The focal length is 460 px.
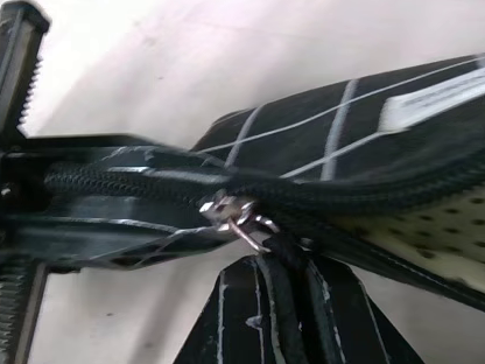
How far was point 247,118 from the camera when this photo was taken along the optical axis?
0.167m

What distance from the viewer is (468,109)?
0.083 metres

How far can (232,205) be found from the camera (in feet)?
0.286

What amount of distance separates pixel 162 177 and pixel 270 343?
0.172 ft

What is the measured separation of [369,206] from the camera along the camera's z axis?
7.5 cm

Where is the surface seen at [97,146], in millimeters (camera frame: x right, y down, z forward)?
(-38, -9, 120)

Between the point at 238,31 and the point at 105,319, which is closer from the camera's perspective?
the point at 105,319

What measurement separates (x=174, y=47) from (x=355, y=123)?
174 mm

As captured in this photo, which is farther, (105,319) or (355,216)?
(105,319)

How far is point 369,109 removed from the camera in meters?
0.113

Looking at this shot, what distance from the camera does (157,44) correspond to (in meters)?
0.268

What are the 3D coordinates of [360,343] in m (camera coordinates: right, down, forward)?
(0.016, 0.023, 0.063)

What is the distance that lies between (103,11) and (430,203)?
293mm

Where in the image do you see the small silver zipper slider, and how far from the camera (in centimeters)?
(236,220), 8.6 centimeters

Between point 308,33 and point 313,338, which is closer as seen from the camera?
point 313,338

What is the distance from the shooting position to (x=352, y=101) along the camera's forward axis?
0.123m

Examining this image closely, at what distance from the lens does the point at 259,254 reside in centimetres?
8.6

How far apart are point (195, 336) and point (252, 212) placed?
0.027 m

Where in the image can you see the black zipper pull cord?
(284, 250)
